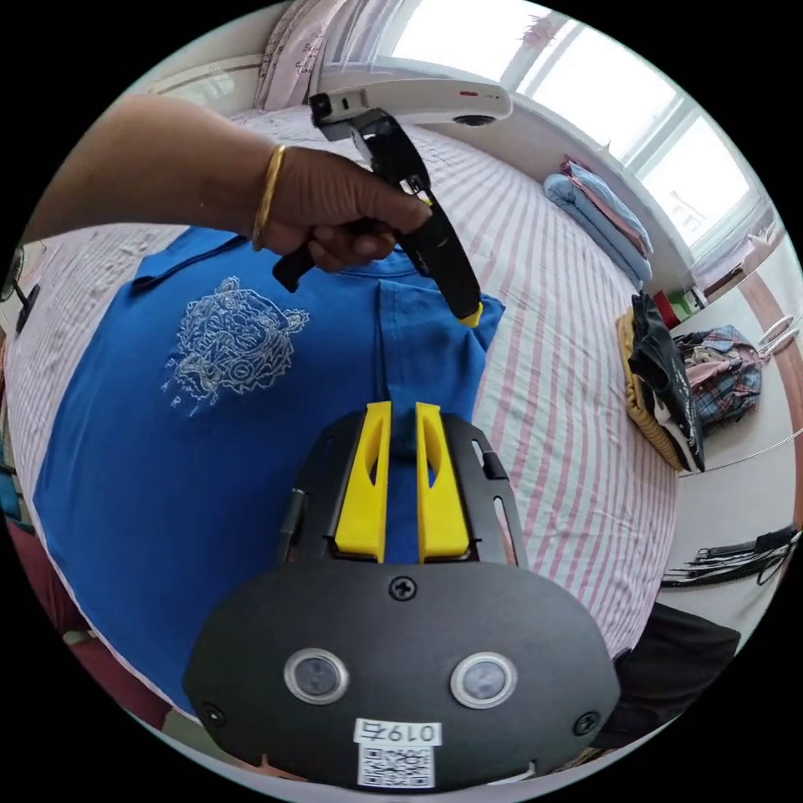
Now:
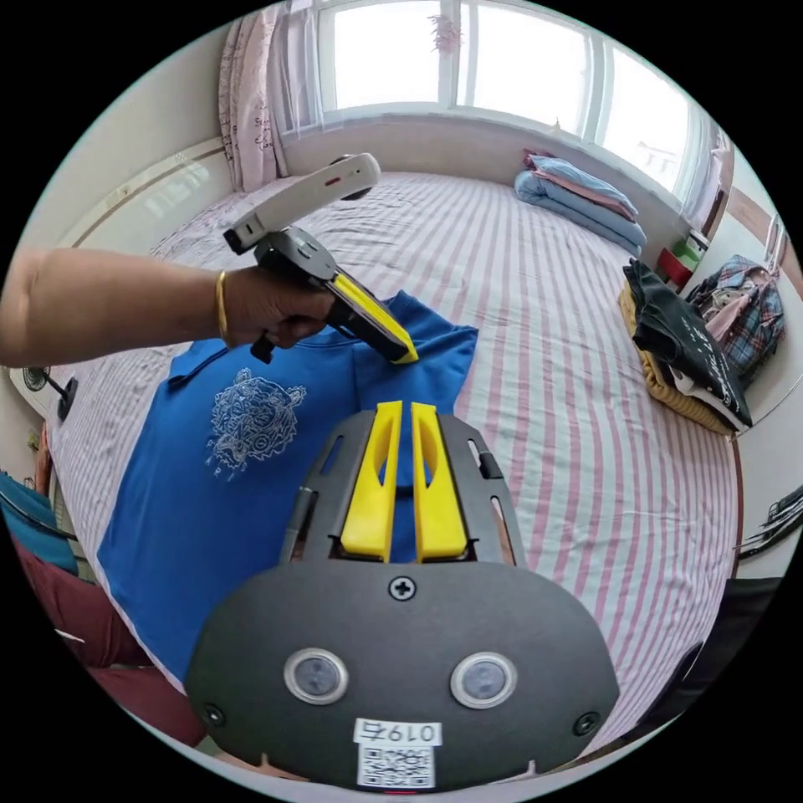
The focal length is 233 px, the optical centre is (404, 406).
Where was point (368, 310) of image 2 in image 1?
moved
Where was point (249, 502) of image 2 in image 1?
[218, 447]
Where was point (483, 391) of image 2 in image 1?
[500, 366]
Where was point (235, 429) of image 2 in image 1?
[208, 349]
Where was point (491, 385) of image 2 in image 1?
[507, 362]
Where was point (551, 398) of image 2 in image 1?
[555, 391]
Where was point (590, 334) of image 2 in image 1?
[591, 343]
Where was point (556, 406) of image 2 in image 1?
[558, 399]
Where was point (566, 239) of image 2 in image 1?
[583, 250]
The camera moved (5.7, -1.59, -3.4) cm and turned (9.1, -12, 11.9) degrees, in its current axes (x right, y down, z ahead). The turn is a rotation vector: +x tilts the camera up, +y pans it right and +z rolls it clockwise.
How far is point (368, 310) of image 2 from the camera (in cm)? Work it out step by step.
Same point in image 1: it moved, so can't triangulate
Depth by eye ~ 19.3 cm
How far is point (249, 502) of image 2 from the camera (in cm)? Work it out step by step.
Same point in image 1: (218, 447)
Lens distortion: too large to triangulate
Depth by eye ~ 18.9 cm
